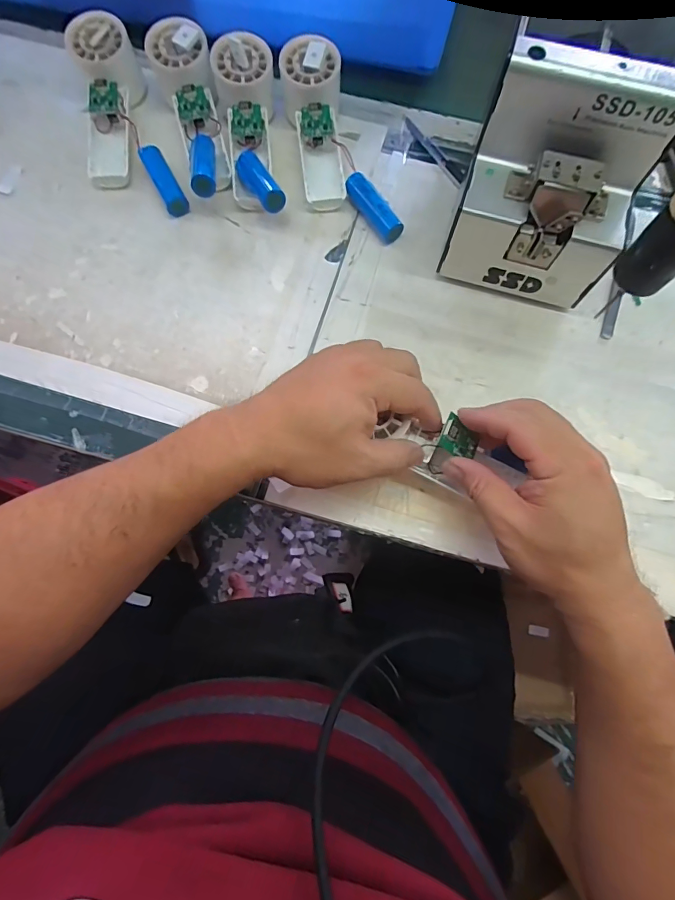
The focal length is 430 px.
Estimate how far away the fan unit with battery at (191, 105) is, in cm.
41.0
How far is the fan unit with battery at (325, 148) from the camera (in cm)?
40.2
